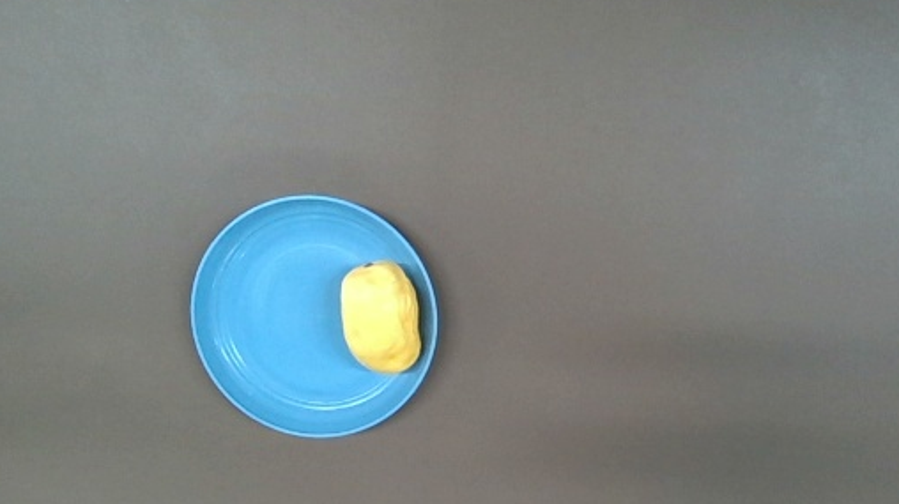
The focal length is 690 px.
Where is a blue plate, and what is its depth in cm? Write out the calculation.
Location: (273, 351)
Opposite edges: (192, 316), (436, 316)
Span in pixels = 436 - 192 = 244 px
True span ≈ 19.8 cm
Distance from the camera = focal length · true span / span in pixels = 690 · 19.8 / 244 = 56.0 cm
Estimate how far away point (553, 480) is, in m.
0.592
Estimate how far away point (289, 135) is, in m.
0.537
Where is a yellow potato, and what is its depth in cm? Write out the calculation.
Location: (379, 296)
Opposite edges: (377, 262), (383, 372)
Span in pixels = √((383 - 377)² + (372 - 262)²) = 110 px
True span ≈ 8.6 cm
Distance from the camera = focal length · true span / span in pixels = 690 · 8.6 / 110 = 53.9 cm
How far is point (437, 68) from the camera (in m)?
0.523
